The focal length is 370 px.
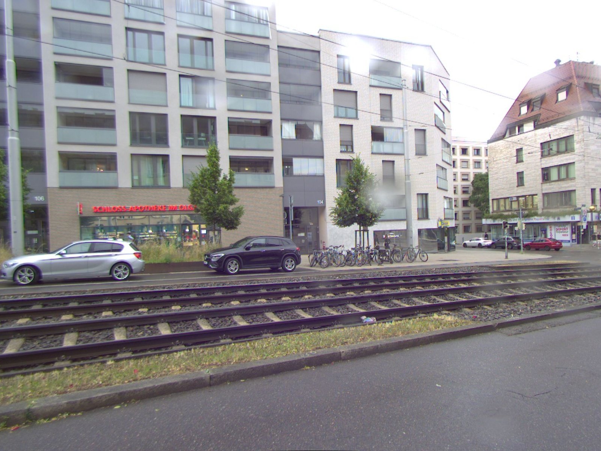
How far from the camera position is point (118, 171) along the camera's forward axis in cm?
2644

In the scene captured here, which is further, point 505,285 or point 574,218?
point 574,218

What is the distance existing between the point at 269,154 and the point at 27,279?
64.7ft

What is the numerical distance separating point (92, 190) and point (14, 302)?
20.0m

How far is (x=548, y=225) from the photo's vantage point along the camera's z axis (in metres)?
45.7

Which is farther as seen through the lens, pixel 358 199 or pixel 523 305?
pixel 358 199

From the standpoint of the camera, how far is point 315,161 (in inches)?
1222

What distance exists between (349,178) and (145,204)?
47.8 feet

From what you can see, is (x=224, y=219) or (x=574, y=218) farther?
(x=574, y=218)

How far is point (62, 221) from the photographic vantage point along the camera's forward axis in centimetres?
2548

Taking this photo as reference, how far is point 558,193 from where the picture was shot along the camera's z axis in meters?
48.8

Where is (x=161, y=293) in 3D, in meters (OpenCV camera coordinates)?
(-3.49, 1.65, 9.50)

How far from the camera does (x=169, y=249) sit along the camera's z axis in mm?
17589

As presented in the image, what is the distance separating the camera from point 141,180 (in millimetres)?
27248

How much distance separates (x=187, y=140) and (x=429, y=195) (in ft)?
70.9

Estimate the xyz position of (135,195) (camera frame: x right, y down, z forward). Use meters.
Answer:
(-11.67, -2.00, 26.77)

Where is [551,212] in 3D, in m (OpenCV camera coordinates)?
(31.10, -1.51, 44.33)

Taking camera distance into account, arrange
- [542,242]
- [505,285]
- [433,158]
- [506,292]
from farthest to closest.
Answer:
[542,242] → [433,158] → [505,285] → [506,292]

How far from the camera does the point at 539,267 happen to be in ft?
55.4

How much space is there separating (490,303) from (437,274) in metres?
5.70

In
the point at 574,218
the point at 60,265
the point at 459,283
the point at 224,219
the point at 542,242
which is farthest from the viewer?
the point at 574,218

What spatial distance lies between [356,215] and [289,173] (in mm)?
8972

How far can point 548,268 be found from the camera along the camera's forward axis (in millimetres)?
17194
